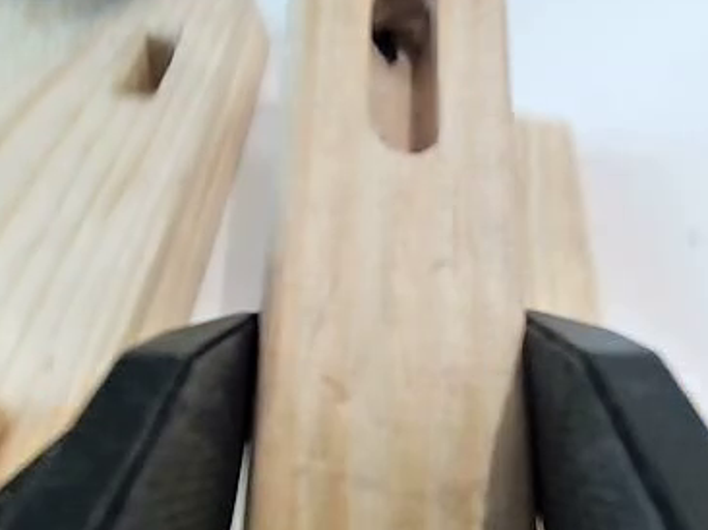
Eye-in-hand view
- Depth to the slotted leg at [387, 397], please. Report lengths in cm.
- About 8.1 cm.
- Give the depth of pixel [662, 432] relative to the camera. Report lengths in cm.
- About 5.8 cm.
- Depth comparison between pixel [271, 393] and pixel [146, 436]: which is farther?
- Pixel [271, 393].
